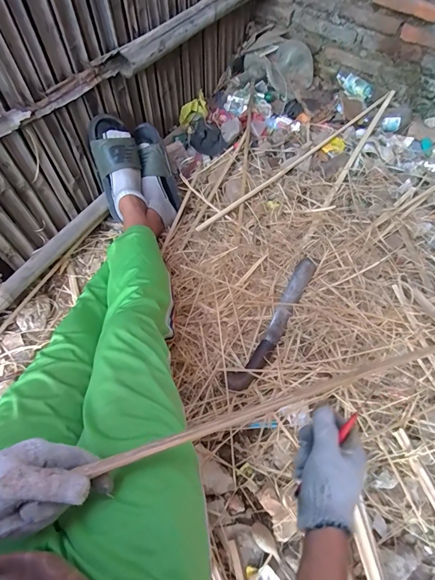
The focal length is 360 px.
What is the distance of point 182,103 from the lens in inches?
45.27

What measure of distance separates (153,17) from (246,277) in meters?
0.695

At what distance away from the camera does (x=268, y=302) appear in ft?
2.840

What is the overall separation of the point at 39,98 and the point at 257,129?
0.688m

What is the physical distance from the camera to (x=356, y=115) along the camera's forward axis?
1.229 metres

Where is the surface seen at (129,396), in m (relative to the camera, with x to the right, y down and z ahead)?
(-0.129, 0.156, 0.526)

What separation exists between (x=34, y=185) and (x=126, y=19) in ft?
1.451

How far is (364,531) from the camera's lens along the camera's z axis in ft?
2.086

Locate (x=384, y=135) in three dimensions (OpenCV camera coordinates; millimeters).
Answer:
(573, -531, 1230)

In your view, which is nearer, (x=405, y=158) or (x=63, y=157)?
(x=63, y=157)

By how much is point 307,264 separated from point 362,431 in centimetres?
41.0

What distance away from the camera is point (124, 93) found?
941mm

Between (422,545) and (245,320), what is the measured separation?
1.797ft

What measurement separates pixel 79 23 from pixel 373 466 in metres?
1.099

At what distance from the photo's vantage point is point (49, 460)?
15.18 inches

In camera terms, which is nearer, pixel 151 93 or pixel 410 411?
pixel 410 411

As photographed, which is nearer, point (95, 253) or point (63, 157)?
point (63, 157)

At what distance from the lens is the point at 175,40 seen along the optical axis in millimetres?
921

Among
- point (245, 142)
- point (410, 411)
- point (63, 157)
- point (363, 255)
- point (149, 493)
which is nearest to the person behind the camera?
point (149, 493)

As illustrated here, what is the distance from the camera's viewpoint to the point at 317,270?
90.2cm

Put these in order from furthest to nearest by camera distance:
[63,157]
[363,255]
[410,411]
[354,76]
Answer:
[354,76]
[363,255]
[63,157]
[410,411]

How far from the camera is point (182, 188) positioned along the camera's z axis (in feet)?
3.601

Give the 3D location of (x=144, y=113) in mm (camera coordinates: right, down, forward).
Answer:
(-214, -517, 1047)
